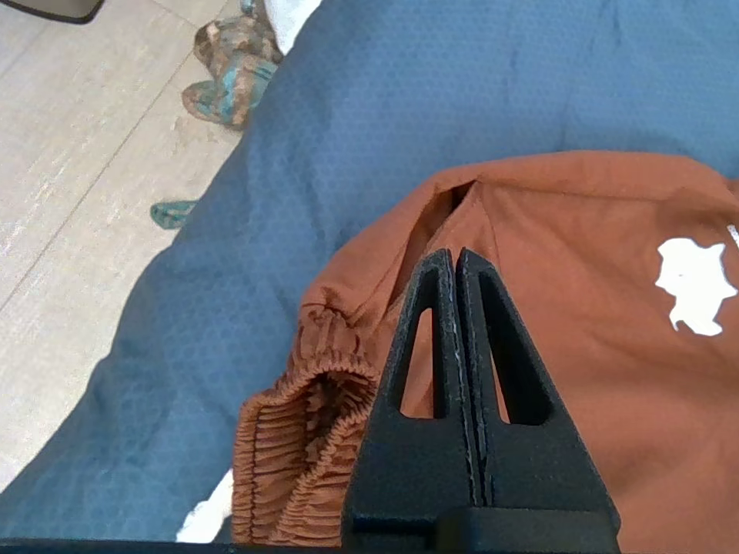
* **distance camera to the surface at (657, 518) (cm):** 26.9
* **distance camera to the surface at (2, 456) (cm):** 73.1
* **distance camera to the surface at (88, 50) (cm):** 87.4
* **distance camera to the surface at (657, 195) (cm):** 30.5
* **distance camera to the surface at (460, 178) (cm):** 26.2
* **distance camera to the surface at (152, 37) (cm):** 90.6
